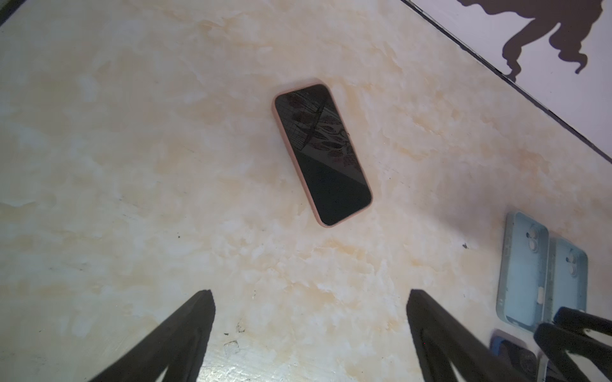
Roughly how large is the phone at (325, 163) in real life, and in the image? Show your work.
Physical span: about 14.9 cm
Opposite edges: (295, 89), (348, 217)
Span in the image = sqrt((348 - 295)^2 + (217 - 89)^2) = 139 px
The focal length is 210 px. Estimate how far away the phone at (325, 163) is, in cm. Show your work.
Depth = focal length * physical span / span in the image = 210 * 14.9 / 139 = 22.5 cm
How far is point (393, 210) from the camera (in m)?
0.269
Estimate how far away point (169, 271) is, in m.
0.192
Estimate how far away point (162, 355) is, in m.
0.065
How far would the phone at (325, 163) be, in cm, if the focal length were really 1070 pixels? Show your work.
Depth = focal length * physical span / span in the image = 1070 * 14.9 / 139 = 114.7 cm
